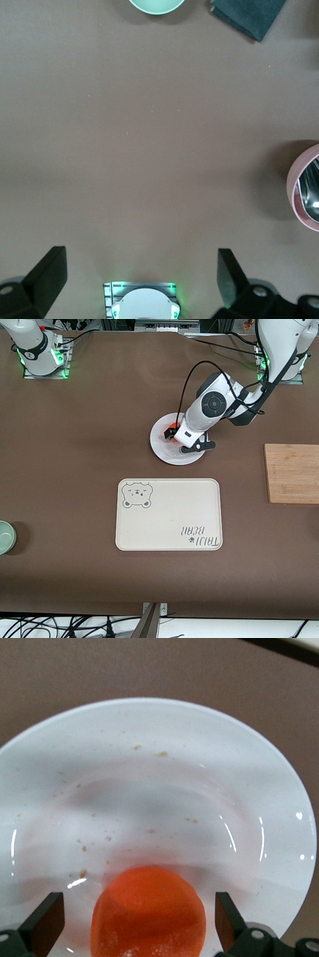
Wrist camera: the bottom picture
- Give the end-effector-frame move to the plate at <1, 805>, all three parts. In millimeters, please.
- The fingertips need to go 74 mm left, 62 mm up and 20 mm back.
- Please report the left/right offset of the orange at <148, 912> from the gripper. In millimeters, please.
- Something like 6 mm right.
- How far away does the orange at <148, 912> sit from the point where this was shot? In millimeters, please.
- It's 141 mm away.
